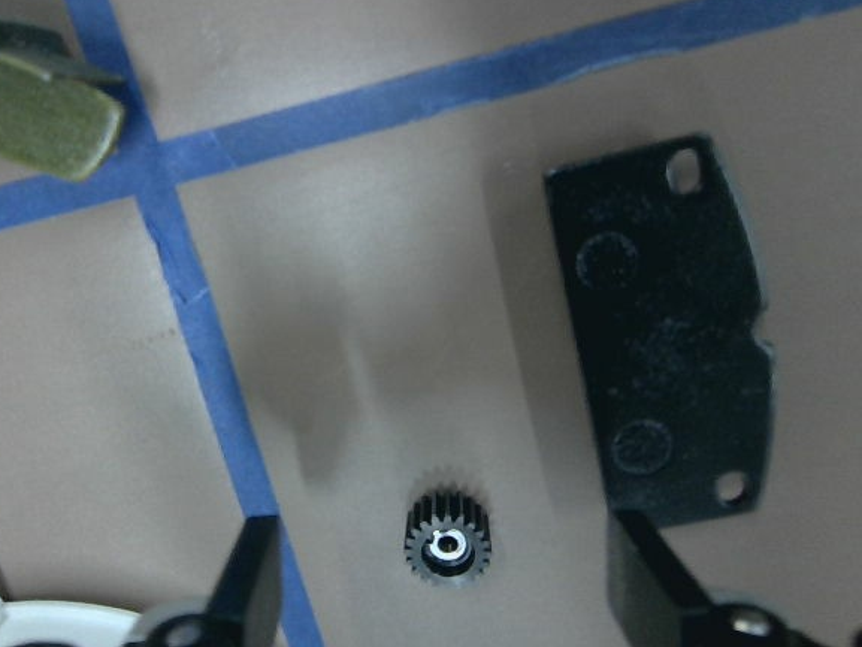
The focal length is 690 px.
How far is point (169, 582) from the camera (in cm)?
20.8
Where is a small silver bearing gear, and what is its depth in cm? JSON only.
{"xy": [448, 528], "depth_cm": 18.6}
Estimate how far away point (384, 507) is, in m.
0.198
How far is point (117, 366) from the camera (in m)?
0.189
